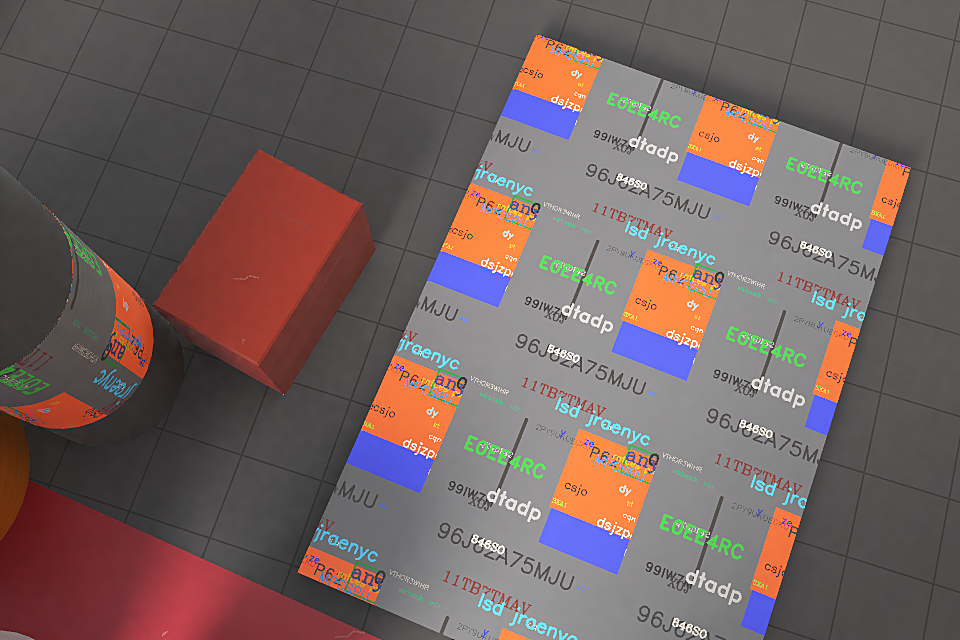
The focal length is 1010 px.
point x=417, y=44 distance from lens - 443 millimeters
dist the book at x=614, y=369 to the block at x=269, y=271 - 136 millimeters
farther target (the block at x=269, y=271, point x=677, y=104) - point x=677, y=104
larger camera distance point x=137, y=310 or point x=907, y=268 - point x=907, y=268
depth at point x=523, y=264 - 403 millimeters
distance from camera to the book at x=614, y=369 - 391 millimeters
